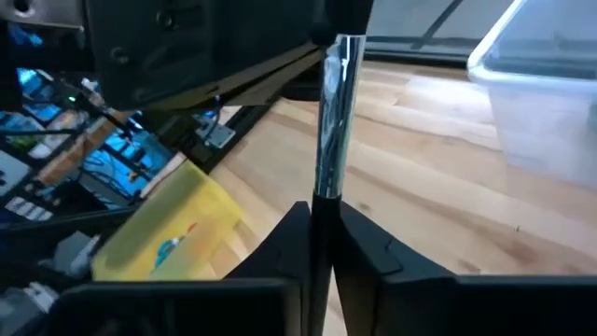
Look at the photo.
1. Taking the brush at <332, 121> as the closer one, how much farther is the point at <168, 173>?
68.4 cm
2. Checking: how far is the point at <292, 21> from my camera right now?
6.7 cm
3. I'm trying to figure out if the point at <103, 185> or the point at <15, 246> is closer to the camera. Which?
the point at <15, 246>
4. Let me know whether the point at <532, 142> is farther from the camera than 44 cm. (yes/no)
no
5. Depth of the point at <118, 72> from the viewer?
9.1 cm
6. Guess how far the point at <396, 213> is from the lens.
38.7 cm
